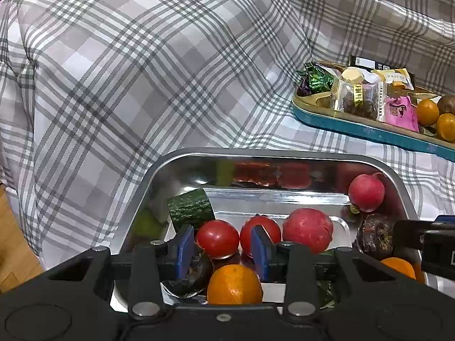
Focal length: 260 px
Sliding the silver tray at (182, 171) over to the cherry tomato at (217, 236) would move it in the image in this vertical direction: down.
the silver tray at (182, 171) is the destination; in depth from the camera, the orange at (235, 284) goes farther
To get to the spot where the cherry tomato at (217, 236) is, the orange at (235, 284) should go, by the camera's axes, 1.2cm left, 1.9cm up and 4.6cm forward.
